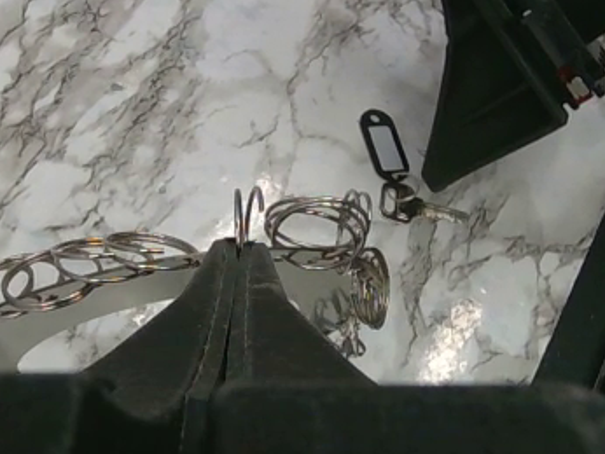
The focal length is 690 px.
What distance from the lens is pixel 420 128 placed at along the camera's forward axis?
0.413 meters

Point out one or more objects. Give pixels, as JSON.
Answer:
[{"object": "keyring", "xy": [63, 269]}]

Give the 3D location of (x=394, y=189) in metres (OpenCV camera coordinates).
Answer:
(0.052, -0.022, 0.390)

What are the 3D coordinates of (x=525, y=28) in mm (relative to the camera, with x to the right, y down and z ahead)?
(99, -88, 301)

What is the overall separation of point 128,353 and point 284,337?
0.067 ft

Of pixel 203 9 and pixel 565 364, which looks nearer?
pixel 565 364

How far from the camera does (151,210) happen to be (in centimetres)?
35.4

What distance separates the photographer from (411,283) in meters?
0.370

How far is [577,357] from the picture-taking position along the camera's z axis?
14.78 inches

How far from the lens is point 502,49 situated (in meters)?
0.311

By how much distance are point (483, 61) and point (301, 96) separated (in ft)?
0.396

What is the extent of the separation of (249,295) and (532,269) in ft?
1.021

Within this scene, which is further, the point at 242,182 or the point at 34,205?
the point at 242,182

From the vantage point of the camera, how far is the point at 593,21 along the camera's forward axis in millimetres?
303

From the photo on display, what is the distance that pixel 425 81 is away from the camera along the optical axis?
1.406 feet

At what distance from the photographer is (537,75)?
302mm

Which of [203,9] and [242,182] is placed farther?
[203,9]

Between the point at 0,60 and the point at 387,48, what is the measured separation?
0.234m
